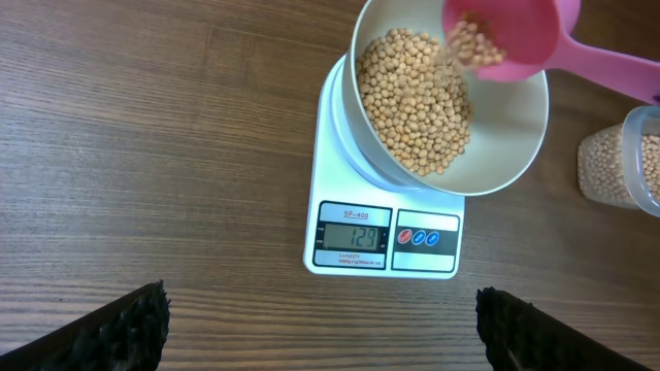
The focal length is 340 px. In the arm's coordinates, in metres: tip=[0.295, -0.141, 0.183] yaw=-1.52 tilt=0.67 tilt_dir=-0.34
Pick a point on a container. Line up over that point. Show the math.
Container: pixel (629, 164)
Spot straight below the gripper: (261, 259)
Error right in the image ≈ 0.354 m
Error up in the image ≈ 0.096 m
Image right, in the arm's axes = (cos(yaw), sin(yaw)) = (cos(-1.52), sin(-1.52)) = (0.051, -0.999)
Image up, in the arm's axes = (-sin(yaw), cos(yaw)) = (0.999, 0.051)
Move = error right · image right + error up · image up = 0.354 · (0.051, -0.999) + 0.096 · (0.999, 0.051) = (0.114, -0.349) m
Target = tip + move = (0.295, -0.141) + (0.114, -0.349) = (0.409, -0.490) m
Length of the move = √(0.114² + (-0.349)²) = 0.367 m
Lined up to begin with (within 0.02 m)? 0.367 ≥ 0.02, so no
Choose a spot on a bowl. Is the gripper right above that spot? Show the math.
Bowl: pixel (516, 144)
Spot straight below the gripper: (261, 259)
Error right in the image ≈ 0.189 m
Error up in the image ≈ 0.095 m
Image right, in the arm's axes = (cos(yaw), sin(yaw)) = (cos(-1.52), sin(-1.52)) = (0.051, -0.999)
Image up, in the arm's axes = (-sin(yaw), cos(yaw)) = (0.999, 0.051)
Move = error right · image right + error up · image up = 0.189 · (0.051, -0.999) + 0.095 · (0.999, 0.051) = (0.105, -0.184) m
Target = tip + move = (0.295, -0.141) + (0.105, -0.184) = (0.400, -0.325) m
Length of the move = √(0.105² + (-0.184)²) = 0.212 m
Lined up (within 0.02 m)? 0.212 ≥ 0.02, so no
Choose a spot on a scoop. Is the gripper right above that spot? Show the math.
Scoop: pixel (516, 41)
Spot straight below the gripper: (261, 259)
Error right in the image ≈ 0.131 m
Error up in the image ≈ 0.138 m
Image right, in the arm's axes = (cos(yaw), sin(yaw)) = (cos(-1.52), sin(-1.52)) = (0.051, -0.999)
Image up, in the arm's axes = (-sin(yaw), cos(yaw)) = (0.999, 0.051)
Move = error right · image right + error up · image up = 0.131 · (0.051, -0.999) + 0.138 · (0.999, 0.051) = (0.145, -0.124) m
Target = tip + move = (0.295, -0.141) + (0.145, -0.124) = (0.440, -0.265) m
Length of the move = √(0.145² + (-0.124)²) = 0.191 m
Lined up (within 0.02 m)? 0.191 ≥ 0.02, so no
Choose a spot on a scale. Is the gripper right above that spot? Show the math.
Scale: pixel (384, 239)
Spot straight below the gripper: (261, 259)
Error right in the image ≈ 0.104 m
Error up in the image ≈ 0.018 m
Image right, in the arm's axes = (cos(yaw), sin(yaw)) = (cos(-1.52), sin(-1.52)) = (0.051, -0.999)
Image up, in the arm's axes = (-sin(yaw), cos(yaw)) = (0.999, 0.051)
Move = error right · image right + error up · image up = 0.104 · (0.051, -0.999) + 0.018 · (0.999, 0.051) = (0.023, -0.103) m
Target = tip + move = (0.295, -0.141) + (0.023, -0.103) = (0.318, -0.244) m
Length of the move = √(0.023² + (-0.103)²) = 0.106 m
Lined up (within 0.02 m)? 0.106 ≥ 0.02, so no
